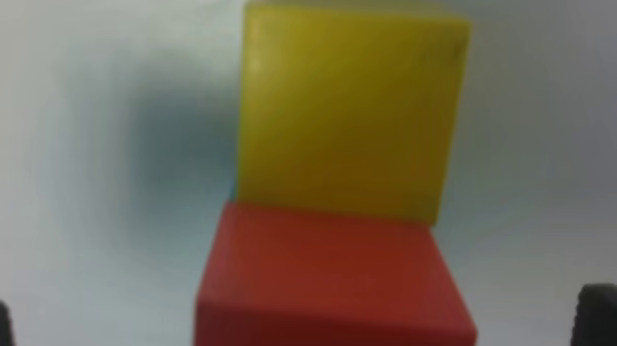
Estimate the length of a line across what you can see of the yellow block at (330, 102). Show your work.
Physical size: about 3.9 cm
Endpoints: (242, 92), (453, 116)
Size in pixels = sqrt((453 - 242)^2 + (116 - 92)^2) = 212 px
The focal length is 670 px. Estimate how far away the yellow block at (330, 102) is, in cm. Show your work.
Distance = focal length * physical size / size in pixels = 670 * 3.9 / 212 = 12.3 cm
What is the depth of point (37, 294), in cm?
18.6
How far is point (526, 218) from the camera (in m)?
0.166
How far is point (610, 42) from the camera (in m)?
0.151
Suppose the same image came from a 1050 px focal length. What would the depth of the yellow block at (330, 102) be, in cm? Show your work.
Distance = focal length * physical size / size in pixels = 1050 * 3.9 / 212 = 19.3 cm
